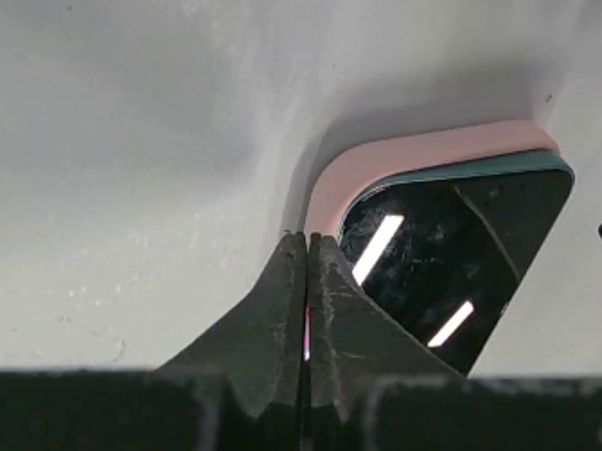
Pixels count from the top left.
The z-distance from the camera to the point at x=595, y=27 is seven inches.
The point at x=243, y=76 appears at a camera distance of five inches.
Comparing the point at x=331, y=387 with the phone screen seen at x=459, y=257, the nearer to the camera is the point at x=331, y=387.
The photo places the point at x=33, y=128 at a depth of five inches.
